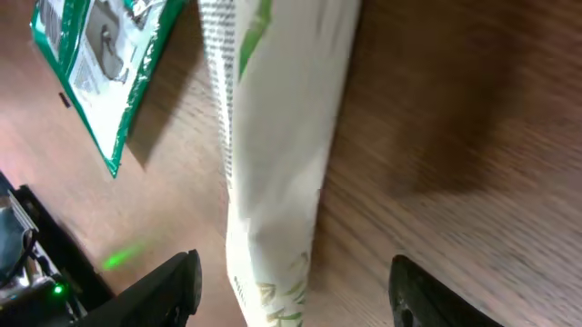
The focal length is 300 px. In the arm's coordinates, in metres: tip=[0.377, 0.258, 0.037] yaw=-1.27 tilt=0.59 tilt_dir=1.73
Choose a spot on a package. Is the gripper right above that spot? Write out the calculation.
Package: pixel (277, 41)
Spot straight below the gripper: (347, 211)
Offset right in the image: about -0.005 m
Offset up in the image: about 0.069 m
Image right, in the arm's axes = (cos(yaw), sin(yaw)) = (cos(-1.27), sin(-1.27)) = (0.296, -0.955)
Image up, in the arm's axes = (-sin(yaw), cos(yaw)) = (0.955, 0.296)
Move = offset right * image right + offset up * image up = -0.005 * (0.296, -0.955) + 0.069 * (0.955, 0.296) = (0.064, 0.025) m
Goal = tip + move = (0.377, 0.258) + (0.064, 0.025) = (0.441, 0.283) m
Distance to move = sqrt(0.064^2 + 0.025^2) = 0.069 m
Lined up (within 0.02 m)? 0.069 >= 0.02, so no
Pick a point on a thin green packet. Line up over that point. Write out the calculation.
Thin green packet: pixel (100, 37)
Spot straight below the gripper: (347, 211)
Offset right in the image: about -0.154 m
Offset up in the image: about 0.075 m
Image right, in the arm's axes = (cos(yaw), sin(yaw)) = (cos(-1.27), sin(-1.27)) = (0.296, -0.955)
Image up, in the arm's axes = (-sin(yaw), cos(yaw)) = (0.955, 0.296)
Move = offset right * image right + offset up * image up = -0.154 * (0.296, -0.955) + 0.075 * (0.955, 0.296) = (0.026, 0.169) m
Goal = tip + move = (0.377, 0.258) + (0.026, 0.169) = (0.403, 0.427) m
Distance to move = sqrt(0.026^2 + 0.169^2) = 0.171 m
Lined up before the move (within 0.02 m)? 0.171 >= 0.02, so no
